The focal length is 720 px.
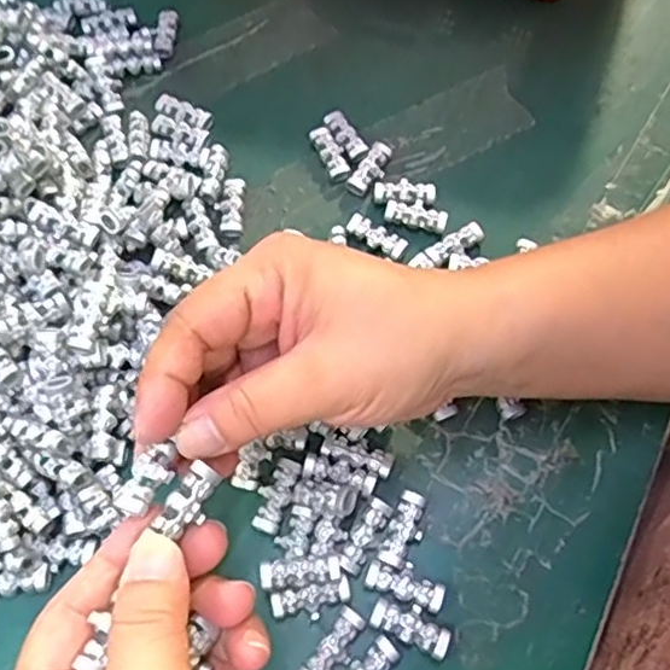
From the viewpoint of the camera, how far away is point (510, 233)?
343 millimetres

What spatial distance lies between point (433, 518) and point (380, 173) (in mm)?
170

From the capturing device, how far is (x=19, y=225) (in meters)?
0.317

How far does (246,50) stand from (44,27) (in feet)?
0.357

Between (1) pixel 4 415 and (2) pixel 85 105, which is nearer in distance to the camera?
(1) pixel 4 415

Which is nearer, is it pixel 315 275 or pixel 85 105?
pixel 315 275

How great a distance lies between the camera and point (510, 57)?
1.296ft

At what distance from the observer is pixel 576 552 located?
0.937ft

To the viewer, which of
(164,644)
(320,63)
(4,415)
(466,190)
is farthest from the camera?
(320,63)

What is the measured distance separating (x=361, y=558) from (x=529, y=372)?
0.096 meters

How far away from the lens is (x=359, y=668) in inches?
10.31

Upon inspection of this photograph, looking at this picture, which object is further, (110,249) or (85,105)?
(85,105)

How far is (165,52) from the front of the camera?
39.2 cm

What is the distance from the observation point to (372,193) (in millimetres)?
354

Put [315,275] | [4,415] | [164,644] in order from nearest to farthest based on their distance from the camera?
[164,644]
[315,275]
[4,415]

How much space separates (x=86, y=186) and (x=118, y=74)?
0.255 feet

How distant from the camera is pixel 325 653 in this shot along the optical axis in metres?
0.262

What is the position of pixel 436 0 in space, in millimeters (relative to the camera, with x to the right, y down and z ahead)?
(59, -193, 414)

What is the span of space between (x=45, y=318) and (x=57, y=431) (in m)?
0.048

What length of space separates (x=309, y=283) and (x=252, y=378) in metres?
0.036

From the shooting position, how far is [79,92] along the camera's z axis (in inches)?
14.90

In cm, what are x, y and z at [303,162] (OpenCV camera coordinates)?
(-1.6, -8.8, 36.7)

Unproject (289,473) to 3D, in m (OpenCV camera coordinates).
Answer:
(-0.019, 0.056, 0.292)
